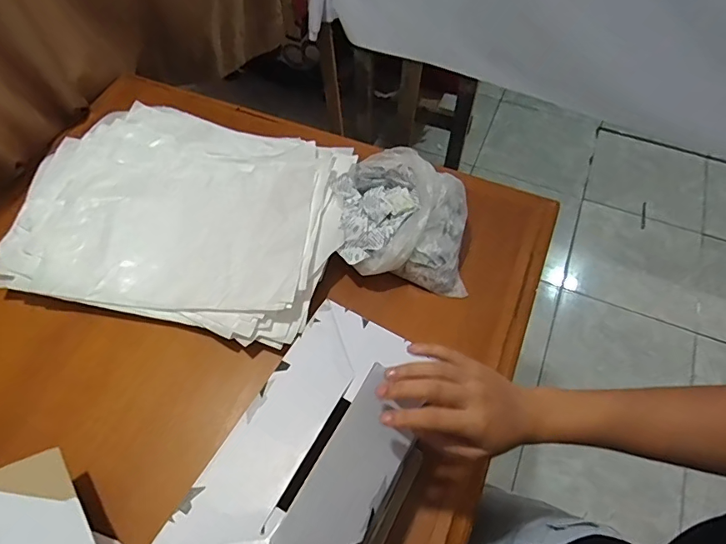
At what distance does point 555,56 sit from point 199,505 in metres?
0.867

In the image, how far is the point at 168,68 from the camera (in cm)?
94.9

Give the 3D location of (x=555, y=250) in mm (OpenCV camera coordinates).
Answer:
(633, -68, 1583)

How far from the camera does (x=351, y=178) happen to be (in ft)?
2.096

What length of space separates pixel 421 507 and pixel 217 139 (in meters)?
0.588

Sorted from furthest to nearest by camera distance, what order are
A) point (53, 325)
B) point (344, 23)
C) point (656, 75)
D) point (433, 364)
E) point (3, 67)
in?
point (344, 23), point (656, 75), point (3, 67), point (53, 325), point (433, 364)

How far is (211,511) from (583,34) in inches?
32.87

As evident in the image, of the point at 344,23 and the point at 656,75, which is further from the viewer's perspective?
the point at 344,23

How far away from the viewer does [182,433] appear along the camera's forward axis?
0.543 meters

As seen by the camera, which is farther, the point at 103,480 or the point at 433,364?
the point at 103,480

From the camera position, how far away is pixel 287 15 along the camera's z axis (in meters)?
1.021

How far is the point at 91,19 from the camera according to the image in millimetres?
766

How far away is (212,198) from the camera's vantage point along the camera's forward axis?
2.138 feet

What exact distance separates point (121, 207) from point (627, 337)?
1390 millimetres

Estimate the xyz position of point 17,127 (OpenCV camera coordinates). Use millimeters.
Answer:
(-499, -206, 680)

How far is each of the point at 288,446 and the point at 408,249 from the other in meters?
0.281

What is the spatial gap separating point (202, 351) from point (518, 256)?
44.1 cm

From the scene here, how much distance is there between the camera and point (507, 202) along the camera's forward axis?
0.691 meters

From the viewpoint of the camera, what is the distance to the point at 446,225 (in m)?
0.607

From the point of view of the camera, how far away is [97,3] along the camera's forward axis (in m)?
0.755

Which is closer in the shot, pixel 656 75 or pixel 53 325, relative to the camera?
pixel 53 325

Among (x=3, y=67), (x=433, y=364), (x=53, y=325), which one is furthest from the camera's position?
(x=3, y=67)

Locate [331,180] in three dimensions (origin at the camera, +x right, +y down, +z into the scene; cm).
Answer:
(-4.3, -12.1, 63.8)
